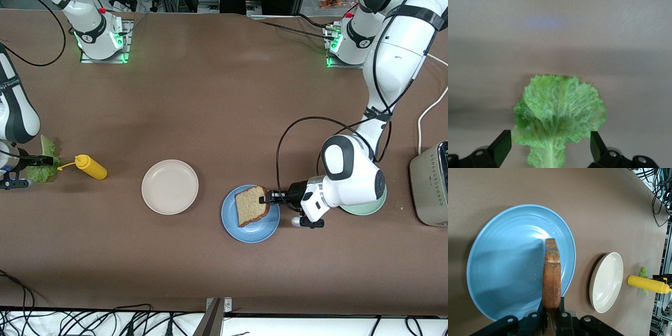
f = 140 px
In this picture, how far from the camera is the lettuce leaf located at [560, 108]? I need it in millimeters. About 162 millimetres
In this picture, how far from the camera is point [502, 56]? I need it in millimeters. About 152 millimetres
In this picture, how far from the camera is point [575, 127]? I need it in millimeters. About 171 millimetres
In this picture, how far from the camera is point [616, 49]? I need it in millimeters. About 154 millimetres
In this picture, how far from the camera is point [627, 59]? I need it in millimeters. About 159 millimetres
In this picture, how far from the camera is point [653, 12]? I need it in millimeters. About 141 millimetres
